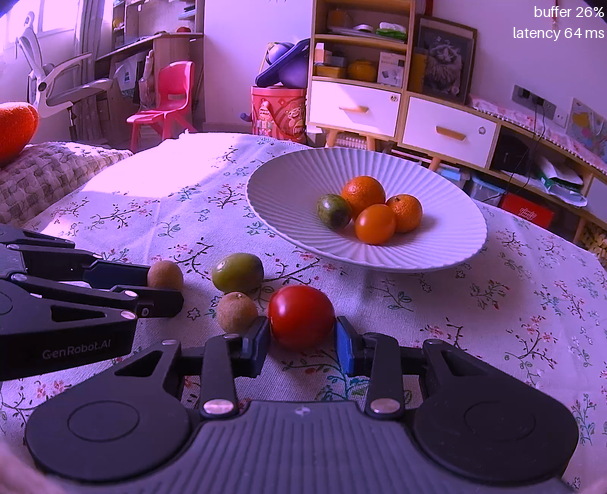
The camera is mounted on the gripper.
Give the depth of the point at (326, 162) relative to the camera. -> Approx. 298 millimetres.
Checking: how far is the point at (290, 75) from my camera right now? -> Approx. 1034 millimetres.
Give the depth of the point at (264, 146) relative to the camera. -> Approx. 388 millimetres.
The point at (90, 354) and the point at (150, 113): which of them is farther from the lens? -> The point at (150, 113).
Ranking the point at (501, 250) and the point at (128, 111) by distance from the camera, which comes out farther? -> The point at (128, 111).
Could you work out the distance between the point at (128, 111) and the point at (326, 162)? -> Approx. 1935 millimetres.
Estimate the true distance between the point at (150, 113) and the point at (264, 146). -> Approx. 1179 millimetres.
